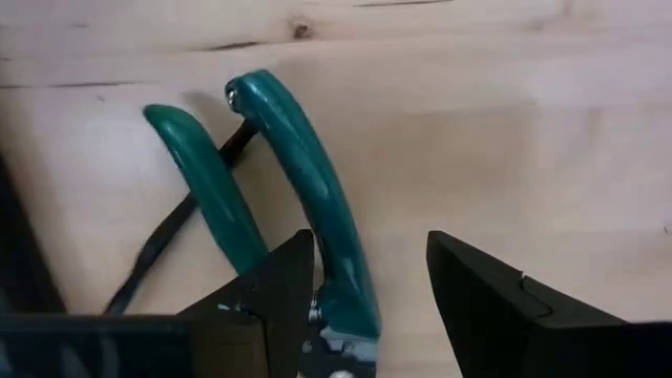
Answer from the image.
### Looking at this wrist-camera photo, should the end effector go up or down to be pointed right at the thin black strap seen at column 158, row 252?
Move down in the image.

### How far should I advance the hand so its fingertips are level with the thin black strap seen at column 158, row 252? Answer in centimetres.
Close to 2.1 cm.

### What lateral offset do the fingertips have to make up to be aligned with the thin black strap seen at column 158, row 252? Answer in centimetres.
Maybe 8.2 cm to the left.

